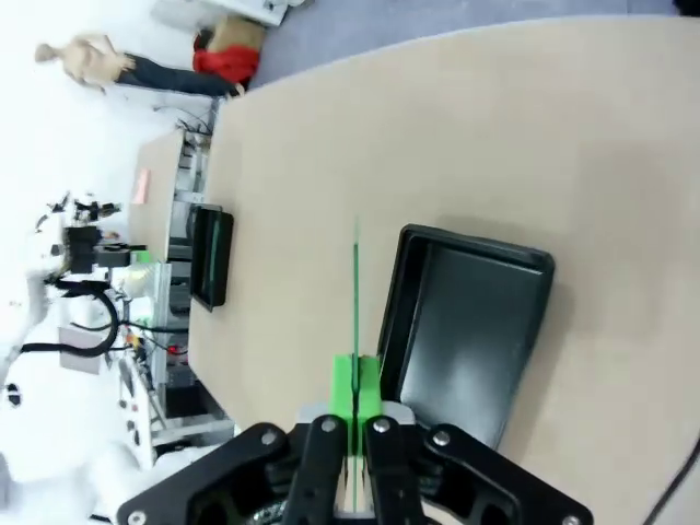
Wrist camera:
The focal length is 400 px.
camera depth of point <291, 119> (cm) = 54.3
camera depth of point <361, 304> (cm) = 41.5
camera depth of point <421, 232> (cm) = 32.1
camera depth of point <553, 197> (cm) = 26.2
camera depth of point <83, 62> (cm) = 198.8
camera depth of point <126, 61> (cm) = 212.1
